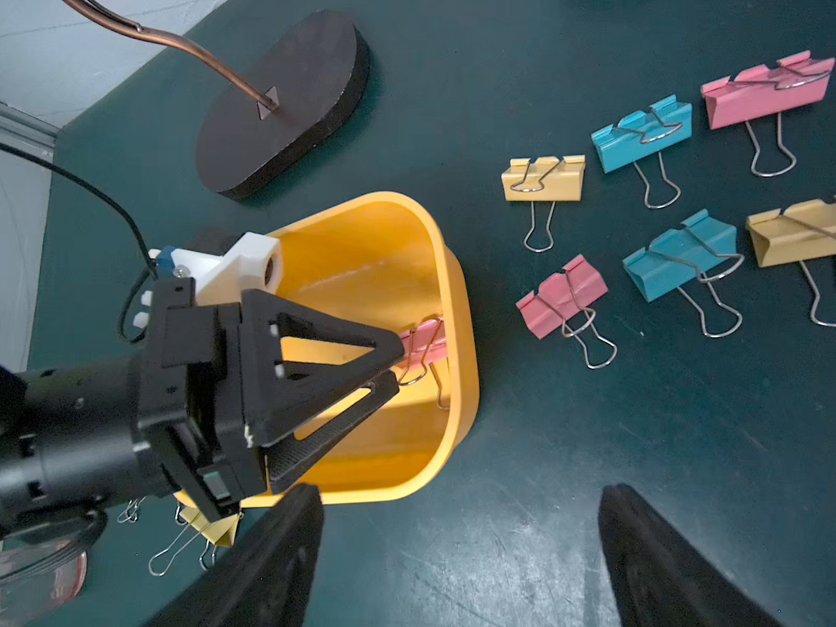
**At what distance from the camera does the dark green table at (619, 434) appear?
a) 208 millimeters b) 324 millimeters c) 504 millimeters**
a

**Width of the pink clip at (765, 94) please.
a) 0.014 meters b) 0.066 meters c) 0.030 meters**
c

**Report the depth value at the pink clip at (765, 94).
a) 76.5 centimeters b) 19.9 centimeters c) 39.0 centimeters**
b

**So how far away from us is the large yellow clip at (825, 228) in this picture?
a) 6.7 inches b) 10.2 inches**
a

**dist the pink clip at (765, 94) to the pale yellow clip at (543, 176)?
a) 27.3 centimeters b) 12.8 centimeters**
b

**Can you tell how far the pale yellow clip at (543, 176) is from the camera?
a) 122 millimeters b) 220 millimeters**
b

